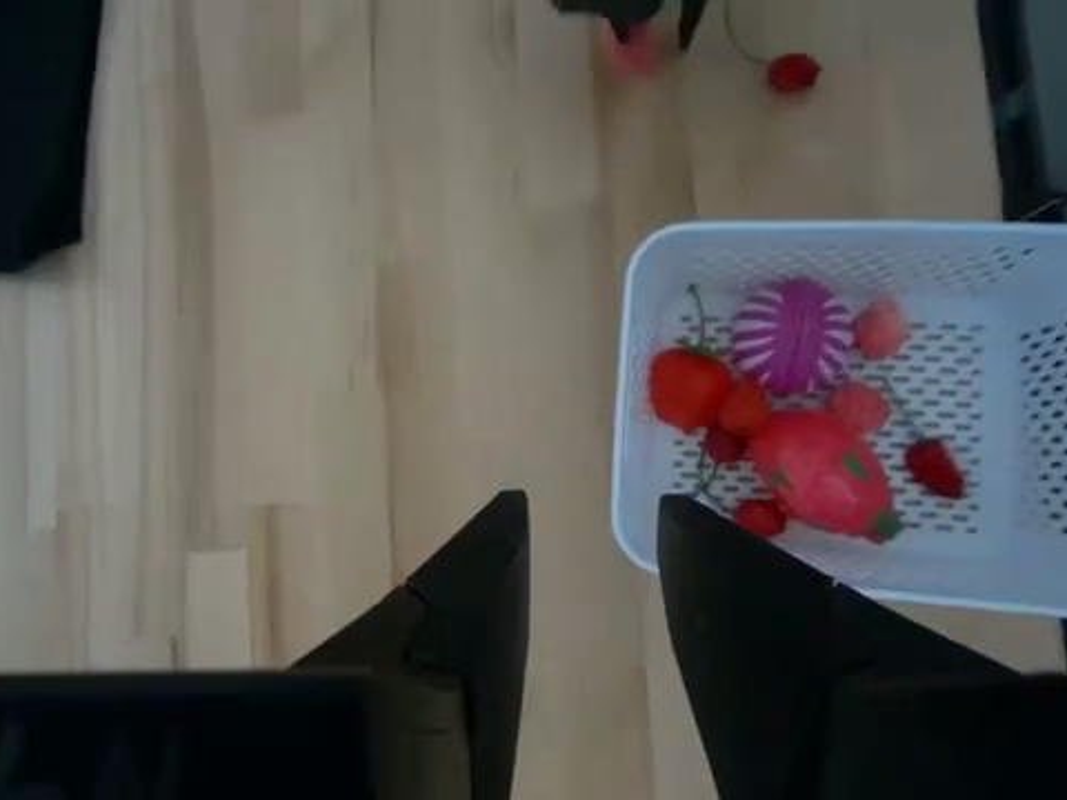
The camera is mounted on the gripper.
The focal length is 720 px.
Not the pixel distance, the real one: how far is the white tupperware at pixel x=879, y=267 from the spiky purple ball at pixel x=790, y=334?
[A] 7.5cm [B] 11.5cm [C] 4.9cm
C
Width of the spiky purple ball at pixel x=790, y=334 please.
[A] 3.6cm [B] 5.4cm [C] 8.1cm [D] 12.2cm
B
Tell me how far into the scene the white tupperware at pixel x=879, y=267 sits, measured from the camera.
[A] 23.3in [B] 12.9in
B
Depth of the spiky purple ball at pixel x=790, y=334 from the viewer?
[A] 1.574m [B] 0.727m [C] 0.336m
C
